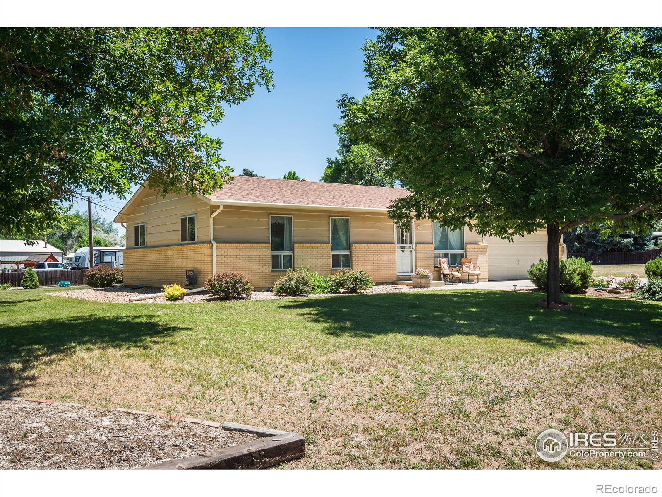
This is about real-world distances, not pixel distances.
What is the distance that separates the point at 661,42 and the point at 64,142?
13127mm

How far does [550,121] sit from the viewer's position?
10898 millimetres

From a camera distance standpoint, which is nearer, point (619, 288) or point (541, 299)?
point (541, 299)

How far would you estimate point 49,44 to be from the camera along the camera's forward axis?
7371 mm

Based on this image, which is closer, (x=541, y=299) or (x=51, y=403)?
(x=51, y=403)

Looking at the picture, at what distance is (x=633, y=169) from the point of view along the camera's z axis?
11.0 meters

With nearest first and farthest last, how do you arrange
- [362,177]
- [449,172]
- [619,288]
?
[449,172]
[619,288]
[362,177]

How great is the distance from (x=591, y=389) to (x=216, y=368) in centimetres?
476

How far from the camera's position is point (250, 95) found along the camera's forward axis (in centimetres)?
1176

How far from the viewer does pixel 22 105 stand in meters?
8.10

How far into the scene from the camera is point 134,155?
916cm

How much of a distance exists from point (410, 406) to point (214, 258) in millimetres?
12505

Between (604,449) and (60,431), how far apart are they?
4754 mm

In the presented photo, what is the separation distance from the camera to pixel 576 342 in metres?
8.08

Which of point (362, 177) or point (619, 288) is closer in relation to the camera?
point (619, 288)

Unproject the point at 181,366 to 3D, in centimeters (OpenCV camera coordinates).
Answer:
(-208, 163, 625)

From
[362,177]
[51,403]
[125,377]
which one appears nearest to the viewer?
[51,403]

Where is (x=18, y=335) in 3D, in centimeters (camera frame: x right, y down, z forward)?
(-605, 168, 875)

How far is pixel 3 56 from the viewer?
734 cm

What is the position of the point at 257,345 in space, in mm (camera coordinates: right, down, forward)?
(-1233, 1631, 7629)

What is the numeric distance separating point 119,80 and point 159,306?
6.68 meters

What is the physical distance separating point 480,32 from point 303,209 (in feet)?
30.2

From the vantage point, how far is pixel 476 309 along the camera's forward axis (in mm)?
12055
